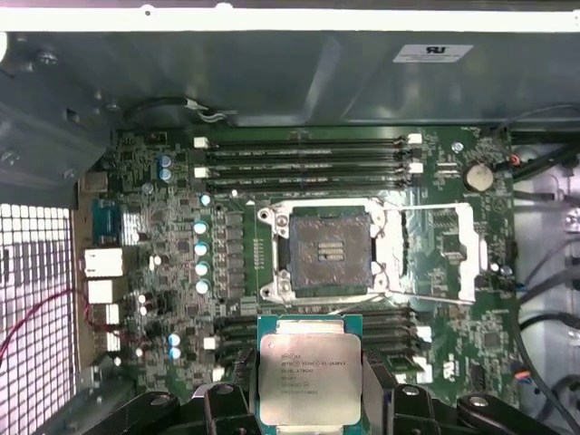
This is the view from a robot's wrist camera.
Does the empty socket near (328, 249) measure wider than 120 mm across?
[A] Yes
[B] No

[B]

Pick the farther one: the cpu near (309, 367) or the empty socket near (328, 249).
[A] the cpu
[B] the empty socket

[B]

